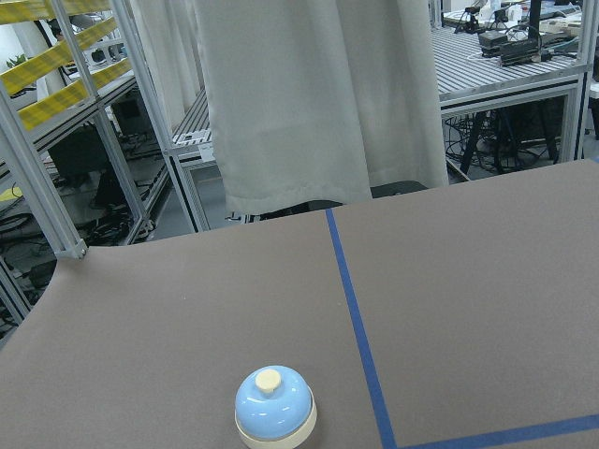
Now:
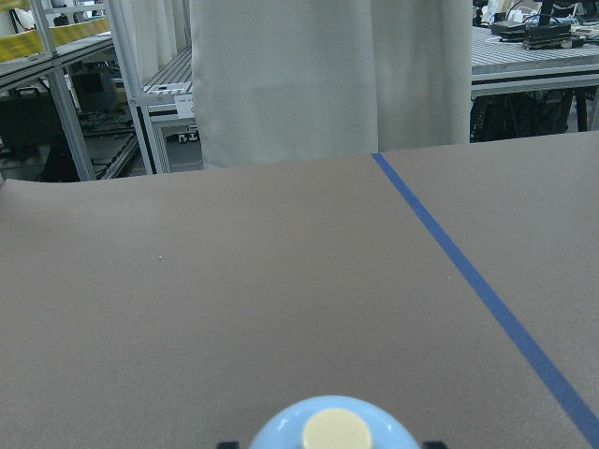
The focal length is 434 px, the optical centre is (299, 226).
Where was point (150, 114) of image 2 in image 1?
[180, 161]
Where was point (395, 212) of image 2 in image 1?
[328, 259]
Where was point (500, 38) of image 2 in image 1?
[481, 53]
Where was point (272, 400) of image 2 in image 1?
[237, 376]
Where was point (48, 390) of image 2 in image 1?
[132, 377]
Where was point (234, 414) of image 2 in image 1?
[219, 384]
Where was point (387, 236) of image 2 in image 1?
[318, 277]
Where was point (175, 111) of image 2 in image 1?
[199, 157]
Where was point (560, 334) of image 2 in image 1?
[387, 336]
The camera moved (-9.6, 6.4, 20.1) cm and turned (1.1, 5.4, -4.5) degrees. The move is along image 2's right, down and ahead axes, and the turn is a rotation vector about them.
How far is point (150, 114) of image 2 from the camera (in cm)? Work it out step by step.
In image 1: (180, 161)
Lens distortion: small
With the camera's turn undone = (180, 161) rotated by (-1.1, -5.4, 4.5) degrees = (141, 157)
Shift in y = 157 - 114 = 43 px
Pixels from centre = 157 - 226 = -69 px
Depth = (focal length × move down - pixels from centre × move ahead) / shift = (434 × 6.4 - (-69) × 20.1) / 43 = (2777.6 - (-1386.9)) / 43 = 4164.5 / 43 = 96.8 cm
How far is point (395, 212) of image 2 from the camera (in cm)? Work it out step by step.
In image 1: (328, 259)
Lens distortion: small
With the camera's turn undone = (328, 259) rotated by (-1.1, -5.4, 4.5) degrees = (284, 268)
Shift in x = 284 - 395 = -111 px
Pixels from centre = 284 - 299 = -15 px
Depth = (focal length × move right - pixels from centre × move ahead) / shift = (434 × (-9.6) - (-15) × 20.1) / (-111) = (-4166.4 - (-301.5)) / (-111) = -3864.9 / (-111) = 34.8 cm
